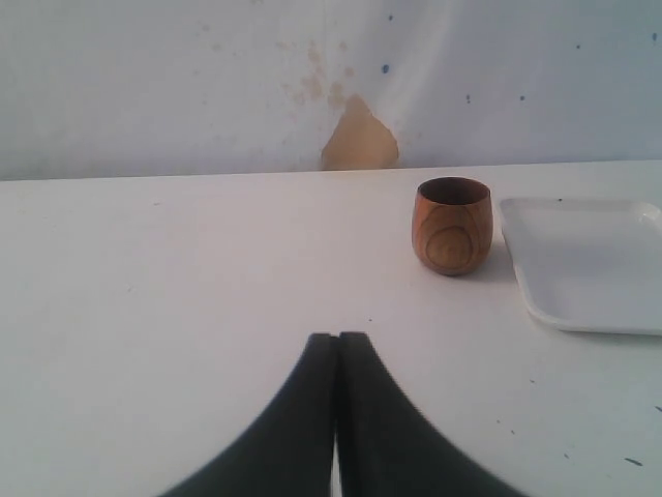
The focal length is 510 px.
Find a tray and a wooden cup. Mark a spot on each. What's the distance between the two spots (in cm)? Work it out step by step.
Tray: at (590, 268), depth ≈ 47.9 cm
Wooden cup: at (452, 225), depth ≈ 45.3 cm
Difference in the image plane ≈ 13.9 cm
Depth difference = 47.9 - 45.3 = 2.6 cm
Total distance = √(difference in the image plane² + depth difference²) = √(13.9² + 2.6²) = 14.1 cm
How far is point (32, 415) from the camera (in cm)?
35.1
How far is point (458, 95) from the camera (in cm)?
71.7
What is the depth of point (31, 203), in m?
0.69
